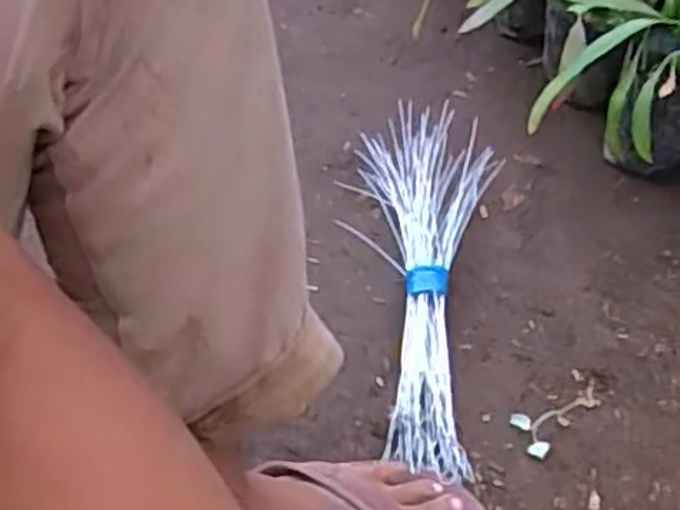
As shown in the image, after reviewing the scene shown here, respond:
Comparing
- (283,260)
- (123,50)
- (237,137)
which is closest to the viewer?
(123,50)

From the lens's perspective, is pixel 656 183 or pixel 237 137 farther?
pixel 656 183

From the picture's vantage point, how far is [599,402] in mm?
612

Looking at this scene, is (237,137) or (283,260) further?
(283,260)

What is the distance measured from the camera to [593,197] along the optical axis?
708mm

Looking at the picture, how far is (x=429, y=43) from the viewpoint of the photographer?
2.604 ft

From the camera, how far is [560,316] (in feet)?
2.13

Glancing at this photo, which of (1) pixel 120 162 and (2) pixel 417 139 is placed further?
(2) pixel 417 139

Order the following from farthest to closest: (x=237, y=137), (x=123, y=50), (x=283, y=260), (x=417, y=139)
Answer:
(x=417, y=139) → (x=283, y=260) → (x=237, y=137) → (x=123, y=50)

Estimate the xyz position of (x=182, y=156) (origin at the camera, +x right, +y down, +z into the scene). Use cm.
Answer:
(-5.9, -3.8, 33.3)

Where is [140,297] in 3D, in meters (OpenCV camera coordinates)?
(-0.083, 0.018, 0.371)

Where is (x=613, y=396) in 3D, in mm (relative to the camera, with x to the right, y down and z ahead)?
(204, 105, 614)

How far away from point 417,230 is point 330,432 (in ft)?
0.57

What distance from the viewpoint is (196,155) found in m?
0.34

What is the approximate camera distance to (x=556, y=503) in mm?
567

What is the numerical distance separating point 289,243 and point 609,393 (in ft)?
1.12

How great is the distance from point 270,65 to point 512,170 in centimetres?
41.6

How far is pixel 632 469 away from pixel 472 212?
0.782 ft

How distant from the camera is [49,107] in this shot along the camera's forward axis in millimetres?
303

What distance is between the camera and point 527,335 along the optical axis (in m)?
0.64

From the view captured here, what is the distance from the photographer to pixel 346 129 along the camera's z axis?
0.74 m

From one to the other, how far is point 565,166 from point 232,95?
18.03 inches

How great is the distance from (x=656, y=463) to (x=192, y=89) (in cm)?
43.6
